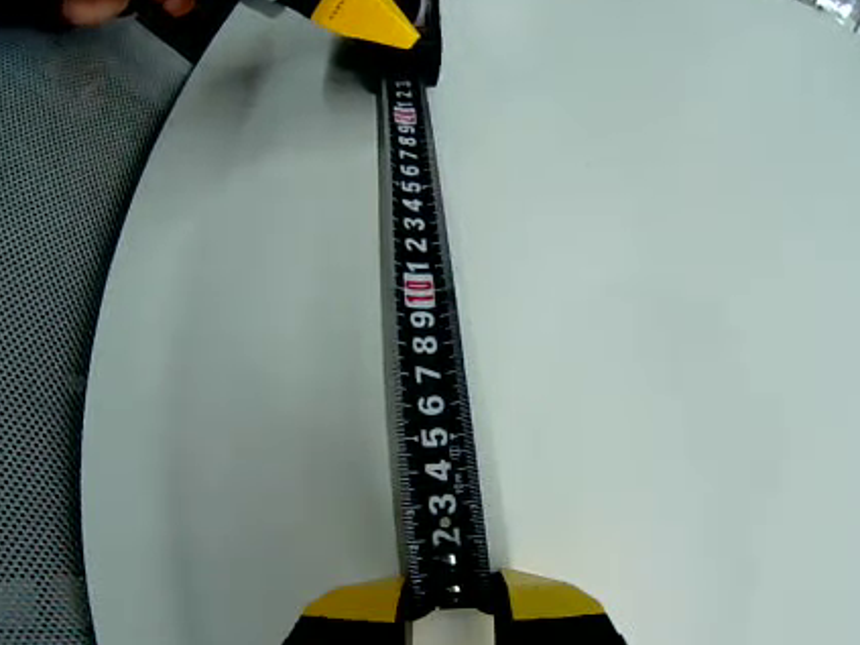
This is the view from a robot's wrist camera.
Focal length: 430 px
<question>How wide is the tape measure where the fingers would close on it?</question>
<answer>0.8 in</answer>
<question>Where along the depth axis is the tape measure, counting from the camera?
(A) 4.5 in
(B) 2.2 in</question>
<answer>(A)</answer>
